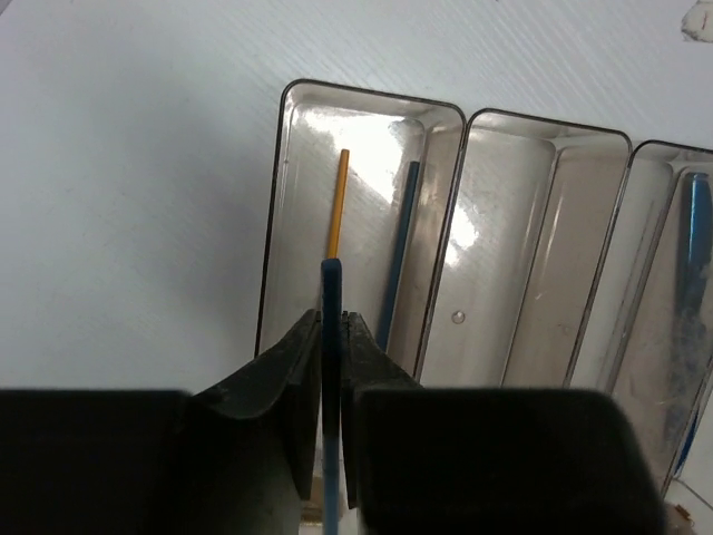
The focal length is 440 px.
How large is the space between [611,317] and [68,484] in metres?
0.316

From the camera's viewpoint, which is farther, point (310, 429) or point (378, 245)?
point (378, 245)

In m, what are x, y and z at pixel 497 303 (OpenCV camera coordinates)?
(0.093, 0.020, 0.273)

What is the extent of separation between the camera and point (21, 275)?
0.244 m

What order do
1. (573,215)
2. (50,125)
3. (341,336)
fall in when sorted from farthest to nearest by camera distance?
(573,215), (50,125), (341,336)

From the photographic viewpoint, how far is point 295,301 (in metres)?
0.261

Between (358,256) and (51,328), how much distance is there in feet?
0.603

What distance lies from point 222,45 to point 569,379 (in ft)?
0.960

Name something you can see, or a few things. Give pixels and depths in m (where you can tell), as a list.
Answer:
- blue knife [693, 256]: 0.275 m
- thin dark blue chopstick [331, 284]
- yellow wooden stick [338, 201]: 0.247 m

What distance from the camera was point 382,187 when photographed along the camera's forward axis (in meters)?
0.249

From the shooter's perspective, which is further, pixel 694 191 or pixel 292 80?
pixel 694 191

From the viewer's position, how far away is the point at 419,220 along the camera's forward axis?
0.255 meters

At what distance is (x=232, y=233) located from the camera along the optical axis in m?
0.248

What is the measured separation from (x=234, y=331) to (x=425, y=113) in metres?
0.167

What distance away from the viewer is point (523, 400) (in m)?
0.034

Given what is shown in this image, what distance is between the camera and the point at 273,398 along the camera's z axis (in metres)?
0.076

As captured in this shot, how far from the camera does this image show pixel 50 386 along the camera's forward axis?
26.2 centimetres

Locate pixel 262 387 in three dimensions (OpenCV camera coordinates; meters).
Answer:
(-0.016, 0.022, 0.083)
